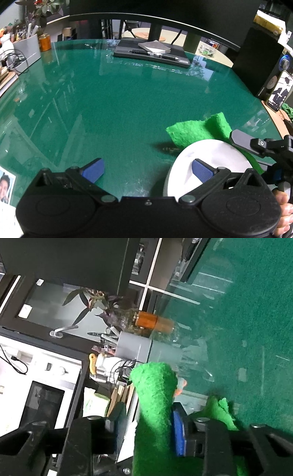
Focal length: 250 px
[request] Quick check: how far is the surface at (179, 330) from the cloth located at (155, 410) (centimetres)? Number only.
[reply] 28.0
[request] depth of the cloth located at (155, 410)
Give it in centimetres. Number only.
[reply] 13.3
[request] Based on this photo, what's the distance between the surface at (231, 284) and the surface at (4, 354) (centimetres)? Number only.
[reply] 142.3
